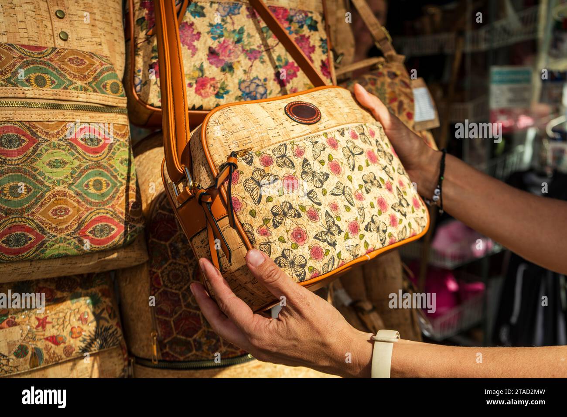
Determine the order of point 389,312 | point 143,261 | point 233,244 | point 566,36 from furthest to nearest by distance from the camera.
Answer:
point 566,36, point 389,312, point 143,261, point 233,244

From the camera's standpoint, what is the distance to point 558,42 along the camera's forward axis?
205 centimetres

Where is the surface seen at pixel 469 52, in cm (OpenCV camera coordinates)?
(91, -76, 219)

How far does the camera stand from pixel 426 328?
137 cm

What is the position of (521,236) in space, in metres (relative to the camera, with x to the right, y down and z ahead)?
(0.59, 0.07, 1.11)

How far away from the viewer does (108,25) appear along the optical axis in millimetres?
866

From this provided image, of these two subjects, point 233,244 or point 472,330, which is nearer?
point 233,244

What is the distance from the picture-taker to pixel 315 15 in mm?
1064

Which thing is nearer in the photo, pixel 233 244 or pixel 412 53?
pixel 233 244

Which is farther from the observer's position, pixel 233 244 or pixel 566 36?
pixel 566 36

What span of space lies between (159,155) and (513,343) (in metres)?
1.84

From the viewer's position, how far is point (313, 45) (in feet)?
3.48

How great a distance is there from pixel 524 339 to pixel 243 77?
1.79 metres

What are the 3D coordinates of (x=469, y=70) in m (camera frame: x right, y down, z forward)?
(0.92, -0.68, 2.22)

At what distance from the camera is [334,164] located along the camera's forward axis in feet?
2.67

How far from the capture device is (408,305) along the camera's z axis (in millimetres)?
1334

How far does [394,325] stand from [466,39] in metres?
1.49

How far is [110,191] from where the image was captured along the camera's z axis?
2.77 ft

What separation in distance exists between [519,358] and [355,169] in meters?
0.43

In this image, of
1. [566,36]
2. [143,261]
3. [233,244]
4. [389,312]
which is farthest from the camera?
[566,36]

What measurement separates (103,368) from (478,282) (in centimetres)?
196

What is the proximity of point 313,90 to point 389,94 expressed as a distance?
38 cm

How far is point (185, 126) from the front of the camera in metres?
0.79
